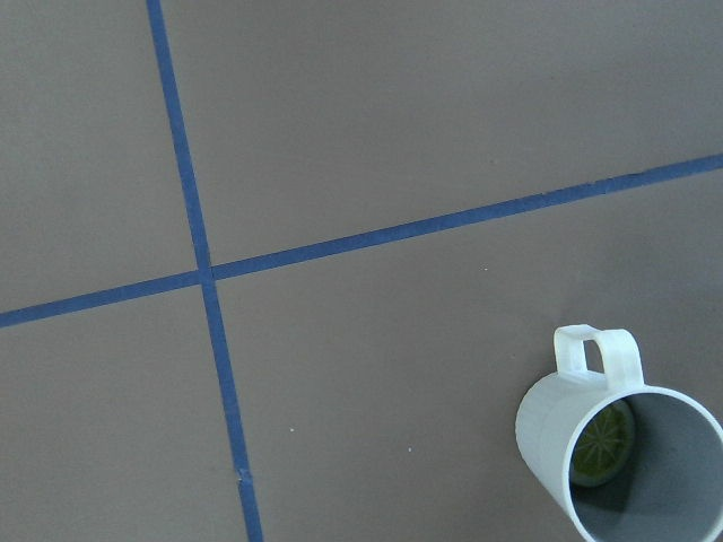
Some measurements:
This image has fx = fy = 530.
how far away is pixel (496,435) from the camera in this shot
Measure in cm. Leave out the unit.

34.6

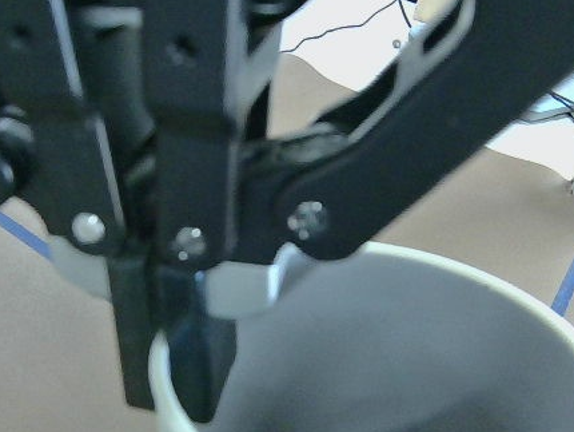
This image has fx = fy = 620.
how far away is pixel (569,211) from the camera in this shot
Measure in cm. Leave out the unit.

55.9

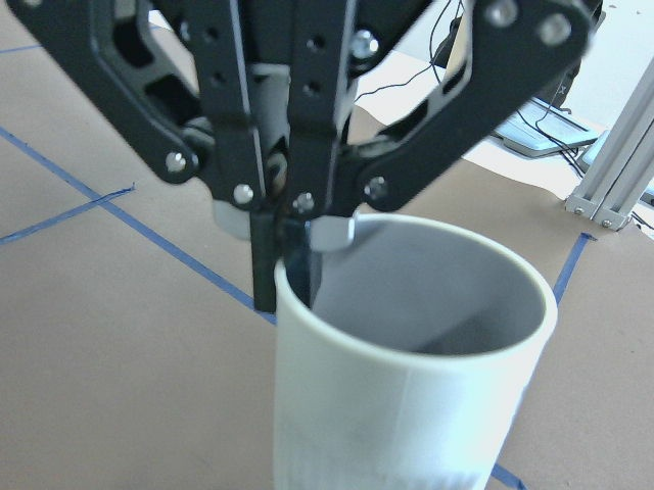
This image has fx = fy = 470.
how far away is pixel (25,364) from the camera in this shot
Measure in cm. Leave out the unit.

31.4

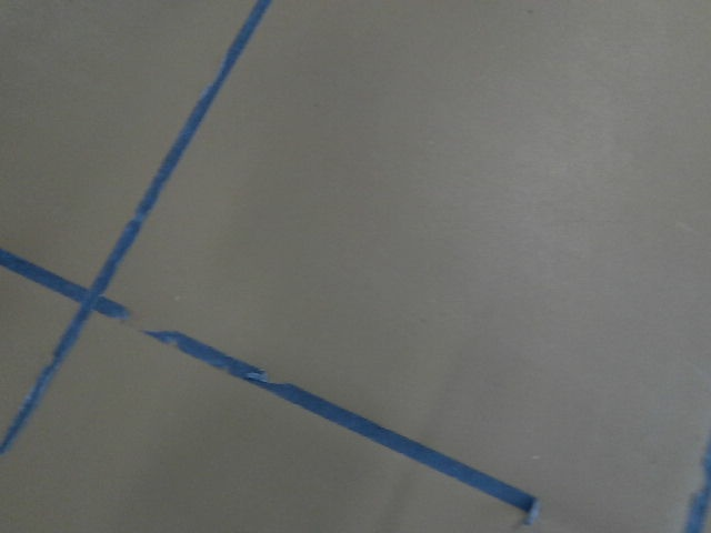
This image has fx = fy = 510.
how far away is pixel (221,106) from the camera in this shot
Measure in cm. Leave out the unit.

36.7

